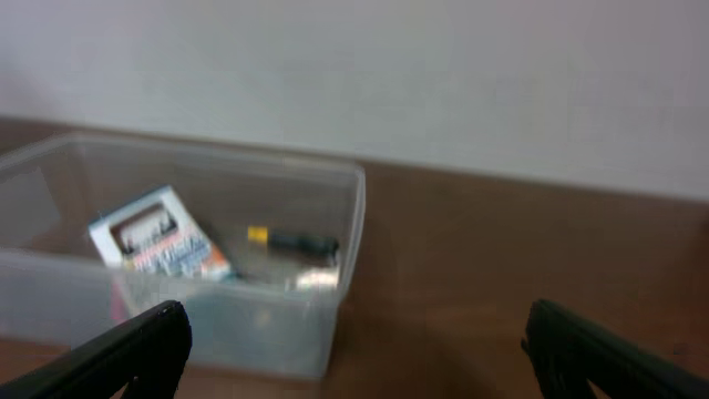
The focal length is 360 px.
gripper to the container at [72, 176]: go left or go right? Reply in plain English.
To reach the container at [72, 176], the hand has to go left.
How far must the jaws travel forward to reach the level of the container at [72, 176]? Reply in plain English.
The approach-axis offset between the TCP and the container at [72, 176] is 26.0 cm.
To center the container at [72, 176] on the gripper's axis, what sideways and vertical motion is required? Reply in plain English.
Aligning the claw with the container at [72, 176] in the gripper frame takes 28.2 cm left and 5.8 cm down.
